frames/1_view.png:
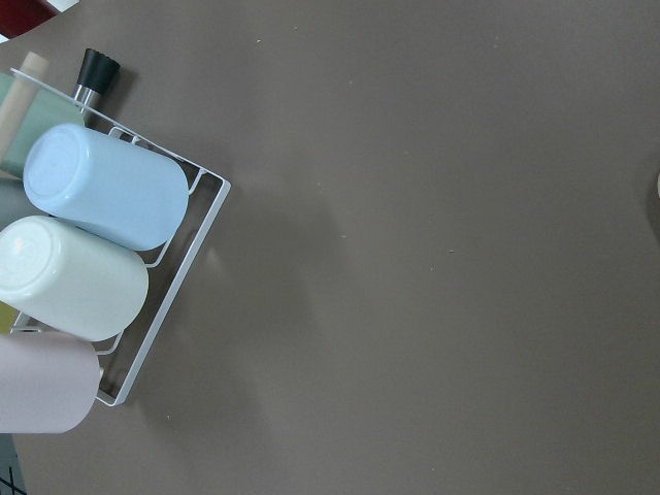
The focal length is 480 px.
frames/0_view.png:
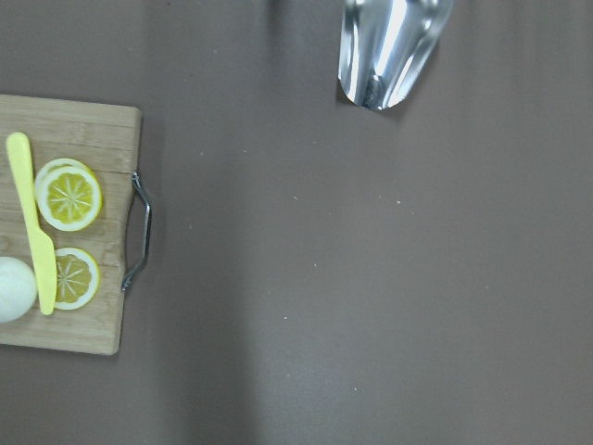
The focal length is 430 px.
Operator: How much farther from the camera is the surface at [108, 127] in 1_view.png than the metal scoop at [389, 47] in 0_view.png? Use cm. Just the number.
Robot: 6.5
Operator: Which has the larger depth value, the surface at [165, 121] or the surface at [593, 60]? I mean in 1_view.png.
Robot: surface at [165, 121]
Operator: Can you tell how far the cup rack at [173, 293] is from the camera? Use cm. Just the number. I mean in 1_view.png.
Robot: 43.6
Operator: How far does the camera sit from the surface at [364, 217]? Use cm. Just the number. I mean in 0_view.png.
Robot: 42.9
